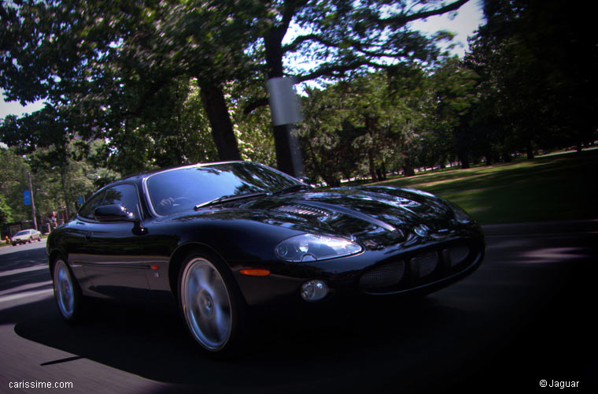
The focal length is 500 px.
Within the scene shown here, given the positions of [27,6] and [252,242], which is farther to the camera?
[27,6]

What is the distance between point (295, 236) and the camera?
294cm

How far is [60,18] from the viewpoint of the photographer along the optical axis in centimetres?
1066

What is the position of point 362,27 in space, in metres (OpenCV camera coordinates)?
(1.31, -3.50, 10.37)

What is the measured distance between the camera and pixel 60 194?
65562 millimetres

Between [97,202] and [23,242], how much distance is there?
42463mm

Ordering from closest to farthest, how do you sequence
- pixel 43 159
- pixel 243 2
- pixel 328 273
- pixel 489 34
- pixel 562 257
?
pixel 328 273 → pixel 562 257 → pixel 489 34 → pixel 243 2 → pixel 43 159

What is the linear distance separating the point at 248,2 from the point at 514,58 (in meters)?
7.82

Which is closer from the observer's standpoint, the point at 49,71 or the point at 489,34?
the point at 489,34

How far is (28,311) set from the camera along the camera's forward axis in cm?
608

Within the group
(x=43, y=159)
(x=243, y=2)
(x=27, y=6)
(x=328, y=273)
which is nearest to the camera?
(x=328, y=273)

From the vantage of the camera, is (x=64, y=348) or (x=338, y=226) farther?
(x=64, y=348)

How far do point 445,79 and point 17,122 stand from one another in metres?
12.0

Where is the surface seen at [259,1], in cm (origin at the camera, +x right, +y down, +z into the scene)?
(-73, -358, 921)

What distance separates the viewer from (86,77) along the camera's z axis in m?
11.7

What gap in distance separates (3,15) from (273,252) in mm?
11611

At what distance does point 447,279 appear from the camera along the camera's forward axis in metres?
3.12

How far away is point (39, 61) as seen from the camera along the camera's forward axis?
1148cm

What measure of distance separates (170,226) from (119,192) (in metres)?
1.37

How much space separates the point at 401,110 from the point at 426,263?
12.1 meters

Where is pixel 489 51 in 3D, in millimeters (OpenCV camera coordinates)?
(3830, -2926, 10133)

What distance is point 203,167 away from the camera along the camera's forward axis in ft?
15.4

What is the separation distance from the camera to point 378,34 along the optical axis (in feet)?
36.8
